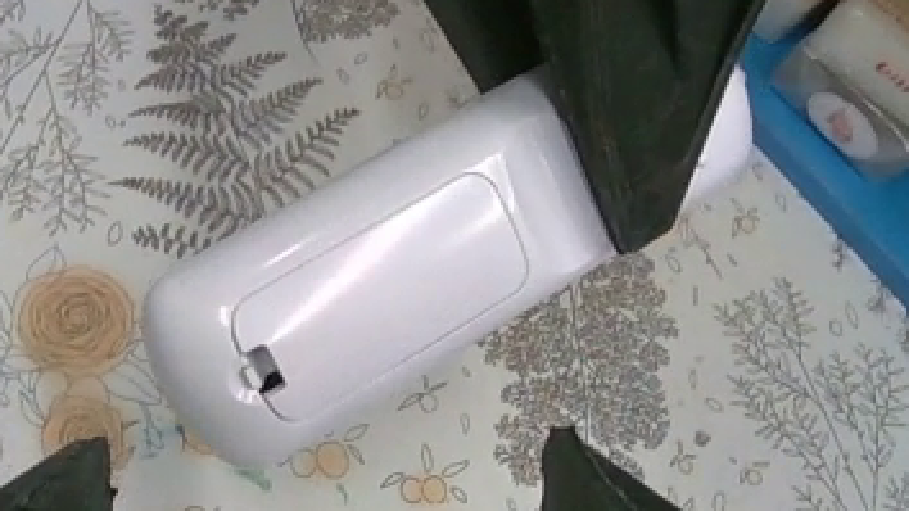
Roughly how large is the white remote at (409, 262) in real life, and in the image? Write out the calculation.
Physical size ≈ 9.5 cm
Edges: (167, 397), (578, 170)
Size in the image = sqrt((578 - 167)^2 + (397 - 170)^2) = 470 px
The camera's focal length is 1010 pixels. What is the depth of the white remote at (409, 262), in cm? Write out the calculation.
Distance from the camera = focal length * physical size / size in the image = 1010 * 9.5 / 470 = 20.4 cm
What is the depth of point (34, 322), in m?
0.337
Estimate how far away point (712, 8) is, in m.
0.195
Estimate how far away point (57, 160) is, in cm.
36.2
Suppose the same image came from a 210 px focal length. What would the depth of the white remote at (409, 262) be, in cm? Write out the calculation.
Distance from the camera = focal length * physical size / size in the image = 210 * 9.5 / 470 = 4.2 cm
